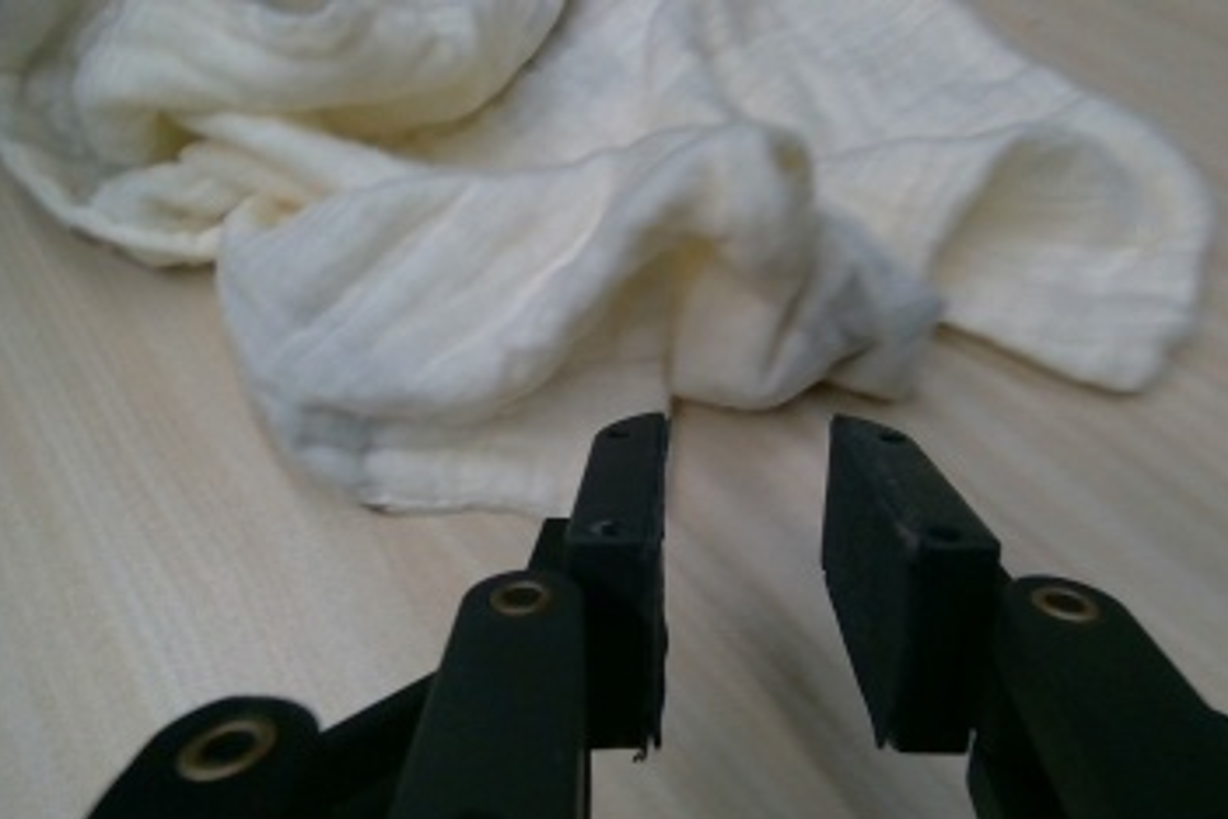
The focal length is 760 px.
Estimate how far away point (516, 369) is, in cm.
13.3
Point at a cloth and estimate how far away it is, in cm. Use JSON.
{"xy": [554, 215], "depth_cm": 13.8}
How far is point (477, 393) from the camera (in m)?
0.135
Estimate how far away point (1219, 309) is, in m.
0.157
